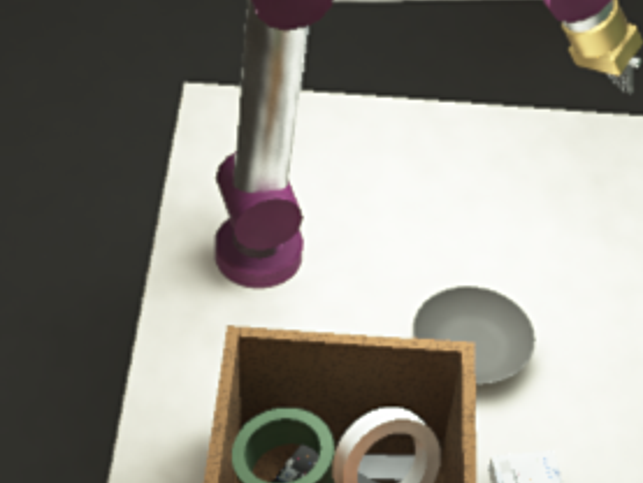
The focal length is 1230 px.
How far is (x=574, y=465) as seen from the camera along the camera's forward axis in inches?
54.36

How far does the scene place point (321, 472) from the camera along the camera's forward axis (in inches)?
46.57

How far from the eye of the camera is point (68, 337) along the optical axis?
2.354 metres

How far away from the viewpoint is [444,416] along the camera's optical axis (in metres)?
1.362

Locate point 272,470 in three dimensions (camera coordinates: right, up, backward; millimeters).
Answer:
(-54, -254, -1362)

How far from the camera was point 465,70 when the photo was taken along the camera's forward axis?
2939mm

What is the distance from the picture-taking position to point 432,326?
150.0 cm

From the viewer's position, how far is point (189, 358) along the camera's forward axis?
4.813 ft

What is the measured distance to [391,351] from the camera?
1281 millimetres

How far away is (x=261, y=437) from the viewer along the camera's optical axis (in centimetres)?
123.9
